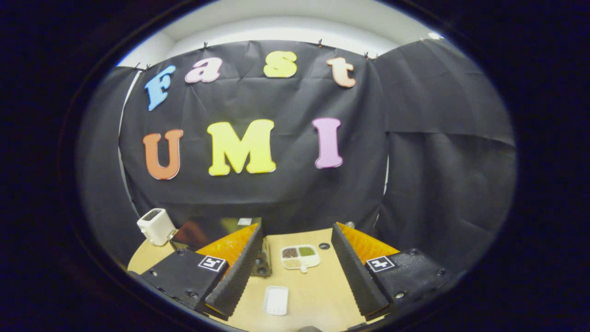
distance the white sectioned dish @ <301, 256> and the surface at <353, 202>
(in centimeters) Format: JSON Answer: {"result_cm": 51.3}
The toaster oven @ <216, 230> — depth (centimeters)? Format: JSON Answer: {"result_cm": 44.5}
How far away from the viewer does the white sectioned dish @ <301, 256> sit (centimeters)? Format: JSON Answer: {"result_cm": 52.4}
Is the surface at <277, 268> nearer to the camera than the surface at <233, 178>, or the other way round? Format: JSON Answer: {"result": "surface at <277, 268>"}
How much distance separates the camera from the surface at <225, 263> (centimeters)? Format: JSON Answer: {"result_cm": 6.4}
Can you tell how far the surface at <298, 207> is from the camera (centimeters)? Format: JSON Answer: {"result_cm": 80.4}
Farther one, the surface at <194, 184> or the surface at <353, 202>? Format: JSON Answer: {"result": "surface at <353, 202>"}
